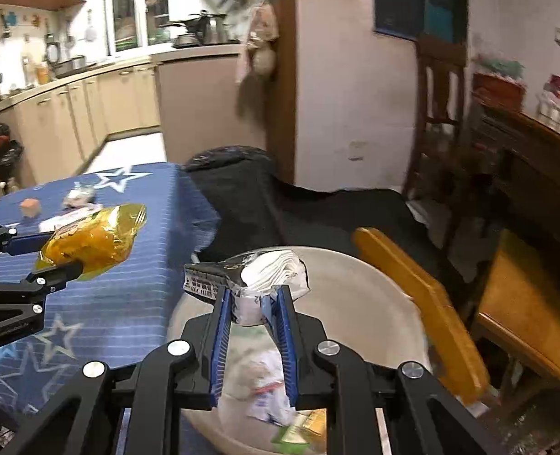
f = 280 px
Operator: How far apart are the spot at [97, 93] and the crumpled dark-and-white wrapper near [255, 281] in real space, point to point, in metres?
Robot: Roughly 2.89 metres
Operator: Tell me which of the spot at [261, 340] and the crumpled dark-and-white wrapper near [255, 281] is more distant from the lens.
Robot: The spot at [261, 340]
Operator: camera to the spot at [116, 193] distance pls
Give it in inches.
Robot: Roughly 20 inches
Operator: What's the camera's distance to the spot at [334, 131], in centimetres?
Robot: Roughly 117 centimetres
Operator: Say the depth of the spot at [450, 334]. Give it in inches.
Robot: Roughly 10 inches
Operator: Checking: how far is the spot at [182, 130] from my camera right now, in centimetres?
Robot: Roughly 125 centimetres
